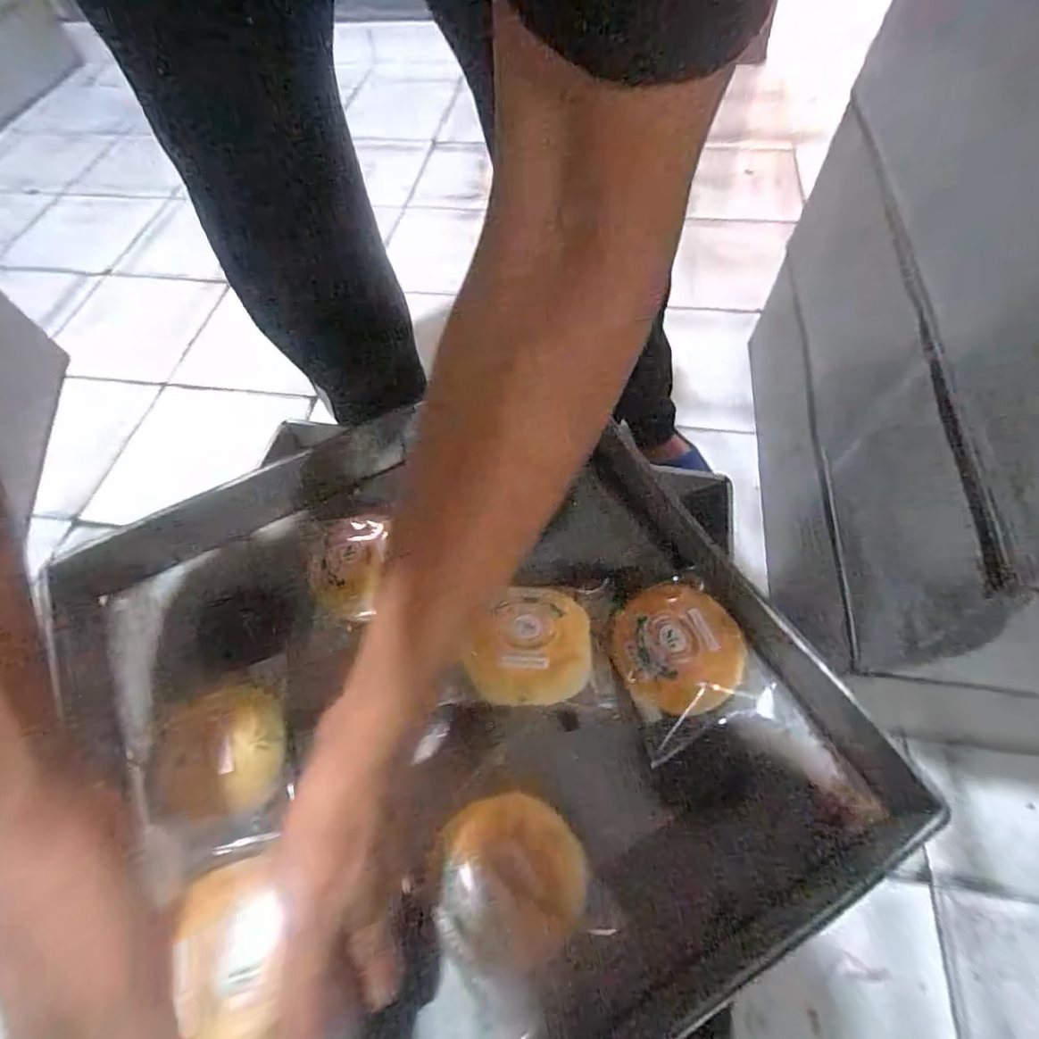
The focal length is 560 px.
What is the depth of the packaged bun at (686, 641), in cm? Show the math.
Edges: (609, 647), (747, 647)
True span ≈ 9.7 cm
Span in pixels = 747 − 609 = 138 px
Depth = focal length × true span ÷ span in pixels = 560 × 9.7 ÷ 138 = 39.4 cm
